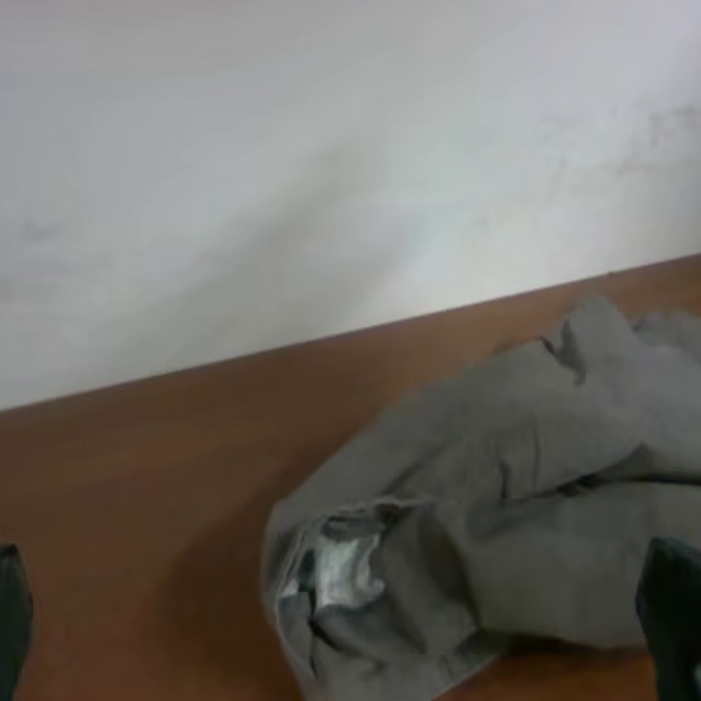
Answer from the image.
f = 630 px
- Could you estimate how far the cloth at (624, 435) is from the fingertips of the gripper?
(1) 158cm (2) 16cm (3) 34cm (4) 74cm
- (3)
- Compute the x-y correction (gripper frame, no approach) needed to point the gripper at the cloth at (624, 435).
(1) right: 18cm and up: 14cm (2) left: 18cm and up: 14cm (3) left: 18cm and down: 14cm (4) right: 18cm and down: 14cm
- (4)
